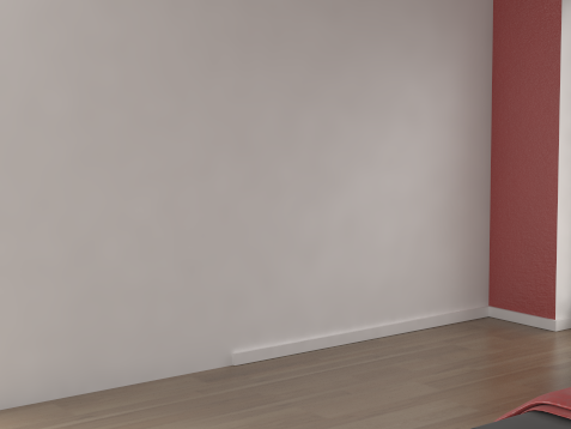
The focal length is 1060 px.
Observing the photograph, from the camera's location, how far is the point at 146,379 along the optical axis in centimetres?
506

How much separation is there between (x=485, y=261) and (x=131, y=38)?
274 cm

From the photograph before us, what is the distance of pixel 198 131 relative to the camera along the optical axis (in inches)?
201

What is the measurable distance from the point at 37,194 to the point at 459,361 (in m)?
2.29

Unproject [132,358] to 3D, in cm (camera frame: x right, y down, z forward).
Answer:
(-72, 68, 501)

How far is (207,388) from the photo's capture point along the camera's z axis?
16.2 ft

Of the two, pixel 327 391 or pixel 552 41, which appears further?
pixel 552 41

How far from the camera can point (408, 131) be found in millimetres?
5965

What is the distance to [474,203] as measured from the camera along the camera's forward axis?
6.35 m

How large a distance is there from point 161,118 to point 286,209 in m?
0.89

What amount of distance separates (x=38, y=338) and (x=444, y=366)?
2008 millimetres

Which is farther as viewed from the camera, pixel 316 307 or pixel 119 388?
pixel 316 307

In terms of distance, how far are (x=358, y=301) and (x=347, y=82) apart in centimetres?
120

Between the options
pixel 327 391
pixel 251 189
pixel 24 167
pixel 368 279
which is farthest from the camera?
pixel 368 279

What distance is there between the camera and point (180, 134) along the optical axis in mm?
5047

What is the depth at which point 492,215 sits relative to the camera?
253 inches

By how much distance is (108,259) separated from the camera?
16.0 ft

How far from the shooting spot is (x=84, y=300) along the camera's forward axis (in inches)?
190

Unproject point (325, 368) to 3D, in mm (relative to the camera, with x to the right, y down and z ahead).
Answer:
(195, 763, 5305)

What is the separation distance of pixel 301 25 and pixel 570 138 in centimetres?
175

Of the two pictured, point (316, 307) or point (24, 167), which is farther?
point (316, 307)

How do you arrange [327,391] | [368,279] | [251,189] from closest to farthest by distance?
[327,391] → [251,189] → [368,279]

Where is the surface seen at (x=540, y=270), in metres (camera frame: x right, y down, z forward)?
(1.47, 0.32, 6.17)
